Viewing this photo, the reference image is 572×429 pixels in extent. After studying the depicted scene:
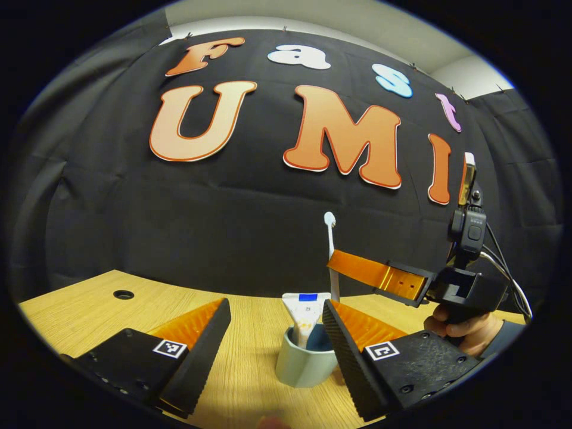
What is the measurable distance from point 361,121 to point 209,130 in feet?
1.613

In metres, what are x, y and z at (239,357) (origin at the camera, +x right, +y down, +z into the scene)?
(-0.079, 0.295, 0.246)

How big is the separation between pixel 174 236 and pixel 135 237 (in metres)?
0.148

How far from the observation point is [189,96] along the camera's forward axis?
0.464 m

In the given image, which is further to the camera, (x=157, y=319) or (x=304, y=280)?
(x=304, y=280)

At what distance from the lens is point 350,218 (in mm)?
542

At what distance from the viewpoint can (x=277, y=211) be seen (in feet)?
1.663

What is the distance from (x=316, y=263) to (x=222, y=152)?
445 millimetres

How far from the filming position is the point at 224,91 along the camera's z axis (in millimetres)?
480

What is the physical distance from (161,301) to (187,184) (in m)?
0.368

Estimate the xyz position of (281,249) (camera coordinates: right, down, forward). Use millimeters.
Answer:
(-12, 109, 515)

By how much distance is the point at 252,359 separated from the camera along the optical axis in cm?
24.6

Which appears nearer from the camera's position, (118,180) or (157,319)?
(157,319)

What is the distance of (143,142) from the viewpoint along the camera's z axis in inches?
17.51

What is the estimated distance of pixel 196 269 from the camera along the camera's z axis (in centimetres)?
48.0

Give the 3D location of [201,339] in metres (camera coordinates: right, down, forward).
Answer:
(-0.045, 0.078, 0.075)

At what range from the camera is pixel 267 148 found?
1.628 feet

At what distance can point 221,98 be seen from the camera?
0.478m

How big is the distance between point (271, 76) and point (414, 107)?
0.673 metres

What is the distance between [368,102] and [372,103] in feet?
0.053

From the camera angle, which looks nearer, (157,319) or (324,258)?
(157,319)
